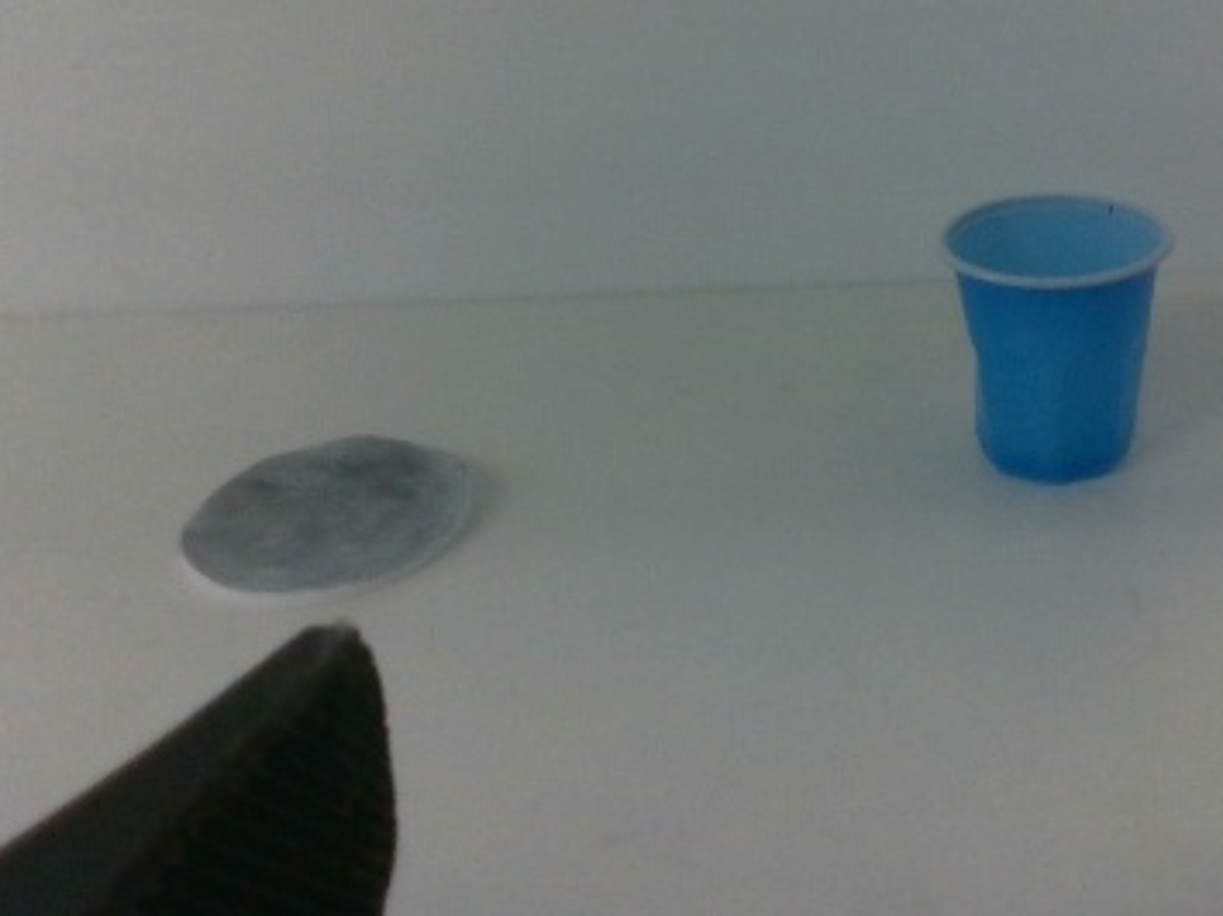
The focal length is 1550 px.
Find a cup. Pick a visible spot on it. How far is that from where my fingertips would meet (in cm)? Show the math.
Where the fingertips would meet: at (851, 758), depth ≈ 11.9 cm
Cup: at (1042, 297), depth ≈ 45.6 cm
Ahead = object depth - fingertip depth = 45.6 - 11.9 = 33.7 cm
Right of the fingertips ≈ 7.7 cm
Down from the fingertips ≈ -4.4 cm
Distance = √(ahead² + right² + down²) = √(33.7² + 7.7² + (-4.4)²) = 34.8 cm
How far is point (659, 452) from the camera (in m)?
0.543
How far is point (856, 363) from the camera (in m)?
0.595
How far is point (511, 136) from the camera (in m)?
0.642
